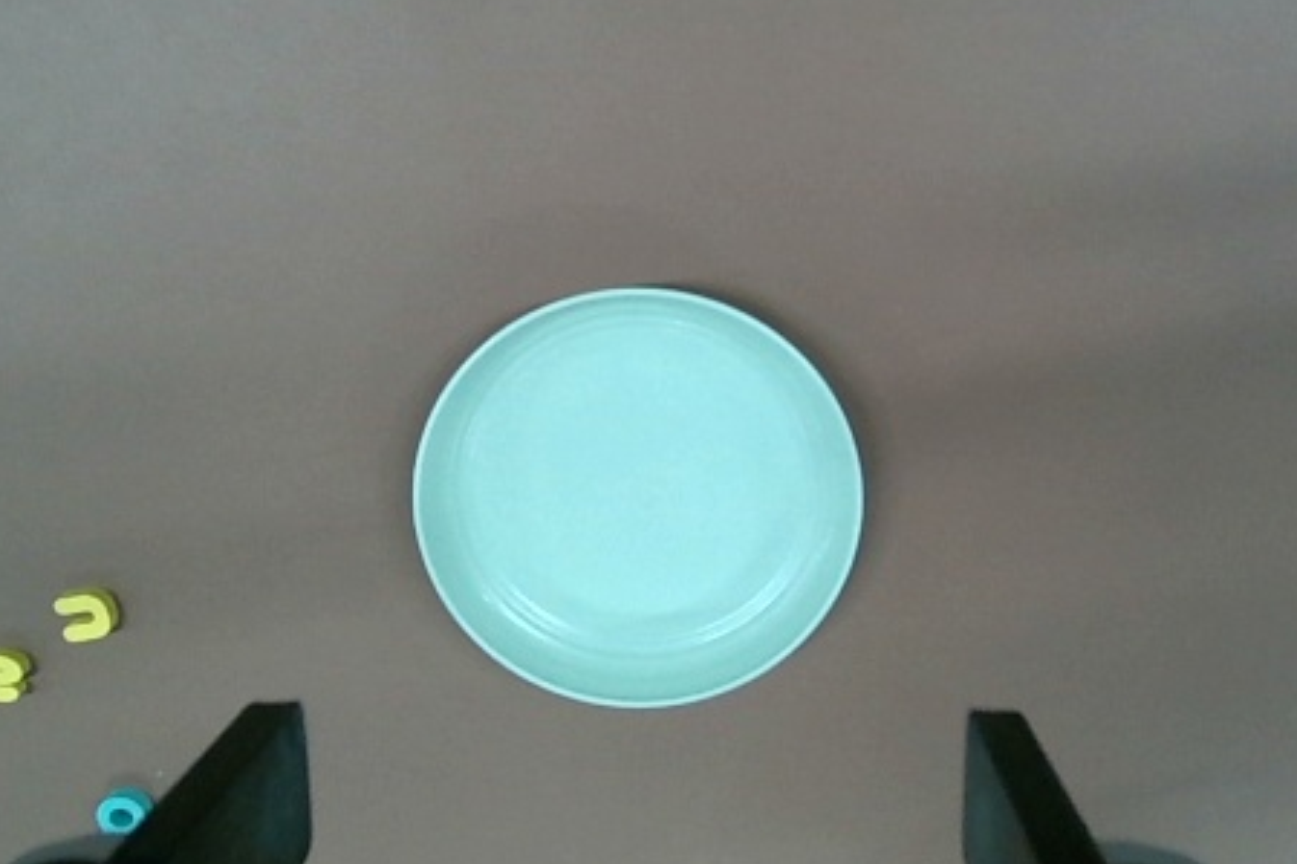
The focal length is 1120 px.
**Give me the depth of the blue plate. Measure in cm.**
51.2

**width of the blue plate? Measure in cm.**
19.8

